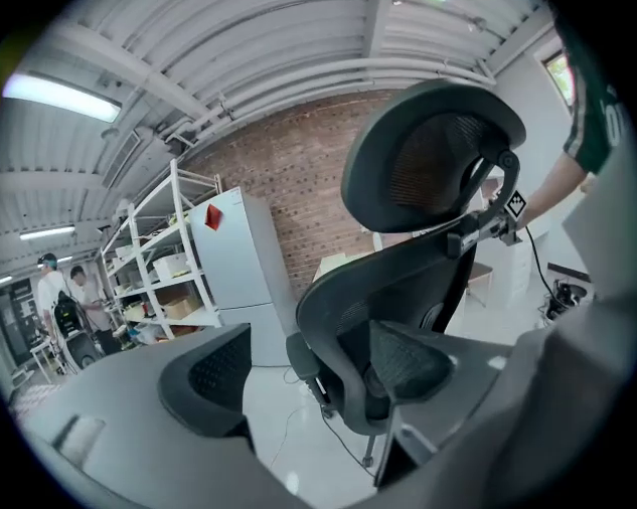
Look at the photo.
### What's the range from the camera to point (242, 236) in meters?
0.98

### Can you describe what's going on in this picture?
A wide, fisheye view from a gripper shows a workshop-like room with a black office chair up close, a person's arm reaching in at the right, and people in the background on the left.

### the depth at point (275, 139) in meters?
1.38

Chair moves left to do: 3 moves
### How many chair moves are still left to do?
3 moves

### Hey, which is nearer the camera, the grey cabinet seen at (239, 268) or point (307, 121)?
grey cabinet seen at (239, 268)

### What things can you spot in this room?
There is a black mesh office chair, a pale fridge, white shelves holding boxes, a brick wall, ceiling lights and a few people.

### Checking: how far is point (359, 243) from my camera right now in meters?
1.52

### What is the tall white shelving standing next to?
The shelving stands next to a pale two-door fridge.

